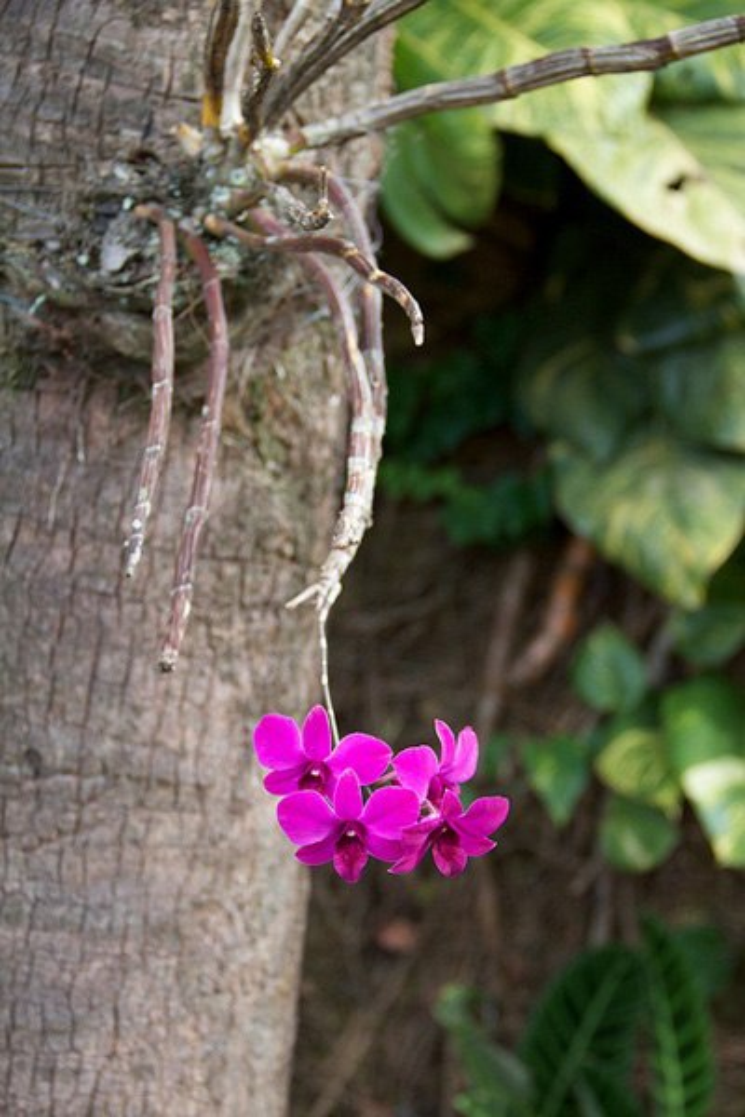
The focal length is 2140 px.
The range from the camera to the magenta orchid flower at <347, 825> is 93.6 cm.
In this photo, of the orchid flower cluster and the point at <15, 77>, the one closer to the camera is the orchid flower cluster.
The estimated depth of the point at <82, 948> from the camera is 123.9 cm.
